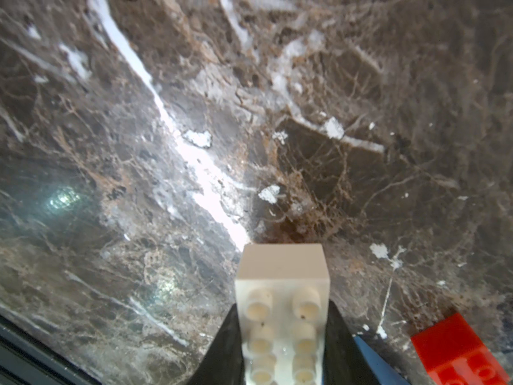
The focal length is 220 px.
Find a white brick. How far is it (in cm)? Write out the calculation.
Position in the image: (283, 266)
Endpoints: (239, 314), (327, 314)
Apparent size = 327 − 239 = 88 px
True size ≈ 3.1 cm
Depth = focal length × true size ÷ apparent size = 220 × 3.1 ÷ 88 = 7.8 cm
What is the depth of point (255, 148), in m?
0.096
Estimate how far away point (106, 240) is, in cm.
11.6
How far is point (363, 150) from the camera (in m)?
0.095
